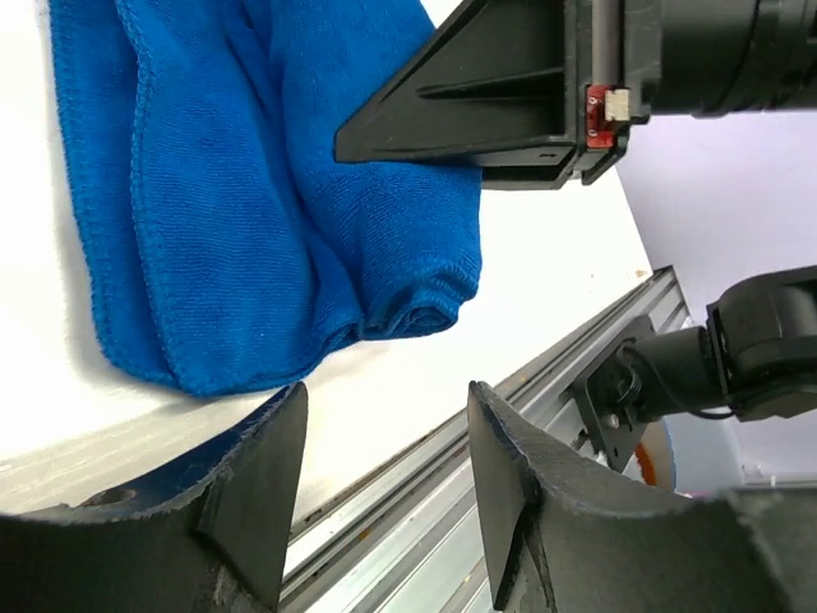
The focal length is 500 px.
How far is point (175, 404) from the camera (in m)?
0.146
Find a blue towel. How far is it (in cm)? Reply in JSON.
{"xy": [248, 256], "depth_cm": 15.9}
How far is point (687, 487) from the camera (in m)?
0.472
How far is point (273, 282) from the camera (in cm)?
16.4
